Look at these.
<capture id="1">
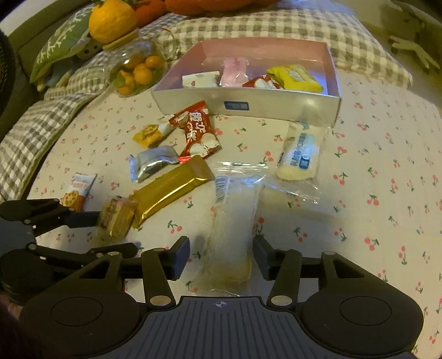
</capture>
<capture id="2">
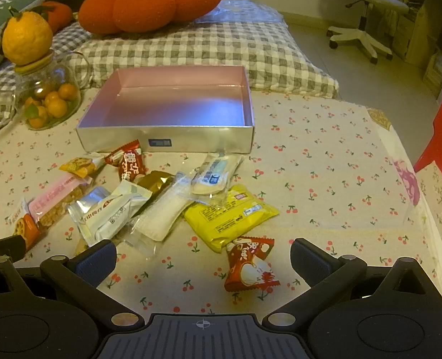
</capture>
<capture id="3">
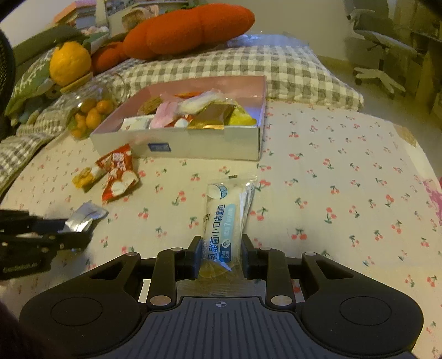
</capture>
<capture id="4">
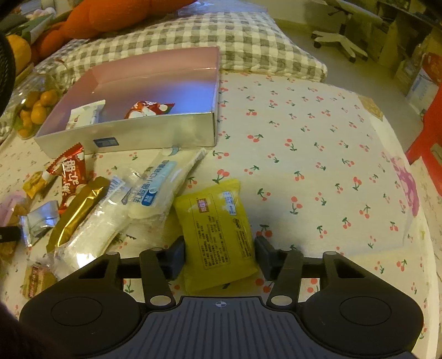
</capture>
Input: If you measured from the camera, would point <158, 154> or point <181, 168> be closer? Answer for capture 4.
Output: Point <181, 168>.
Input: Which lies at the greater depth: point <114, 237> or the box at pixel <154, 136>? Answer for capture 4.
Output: The box at pixel <154, 136>.
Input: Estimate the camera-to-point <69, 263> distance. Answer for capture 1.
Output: ~12.0 centimetres.
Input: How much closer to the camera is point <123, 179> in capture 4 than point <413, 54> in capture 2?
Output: 141.5 centimetres.
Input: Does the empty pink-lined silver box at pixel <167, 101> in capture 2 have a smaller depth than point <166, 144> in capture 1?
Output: No.
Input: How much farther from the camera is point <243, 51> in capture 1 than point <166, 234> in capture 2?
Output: 7.6 centimetres.
